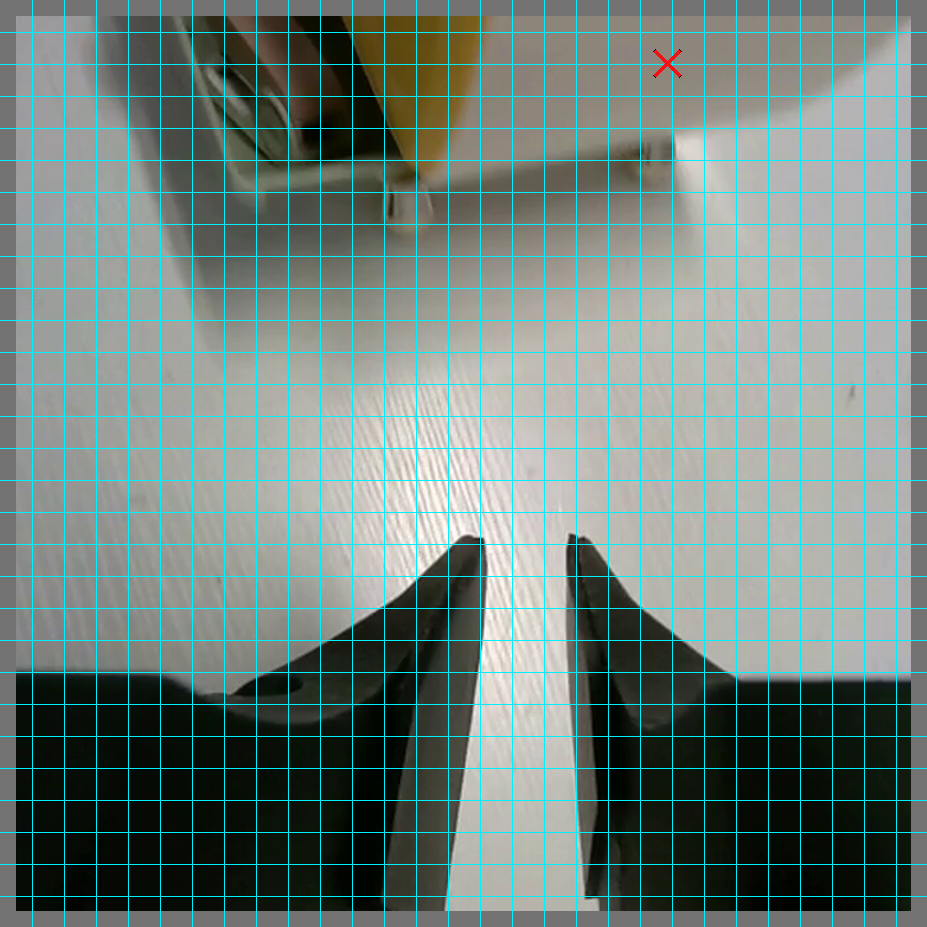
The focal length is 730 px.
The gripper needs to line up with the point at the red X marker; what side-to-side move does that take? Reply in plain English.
I need to move sideways to line up with the point at the red X marker, and the move is 0.038 meters right.
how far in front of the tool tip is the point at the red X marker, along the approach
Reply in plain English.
The point at the red X marker lies ahead of the gripper tips, along the gripper axis, by 0.147 meters.
